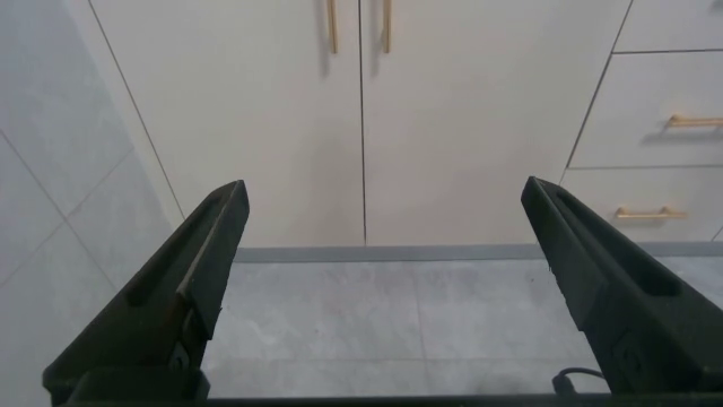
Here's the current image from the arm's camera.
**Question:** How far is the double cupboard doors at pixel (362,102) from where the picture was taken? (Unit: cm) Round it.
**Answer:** 67

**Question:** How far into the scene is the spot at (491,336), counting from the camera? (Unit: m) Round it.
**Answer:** 0.84

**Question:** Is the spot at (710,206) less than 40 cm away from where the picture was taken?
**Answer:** Nope.

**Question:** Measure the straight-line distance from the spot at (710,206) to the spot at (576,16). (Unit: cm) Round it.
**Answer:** 63

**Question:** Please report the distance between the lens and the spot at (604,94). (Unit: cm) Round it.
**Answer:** 65

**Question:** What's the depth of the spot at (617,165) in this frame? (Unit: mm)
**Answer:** 758

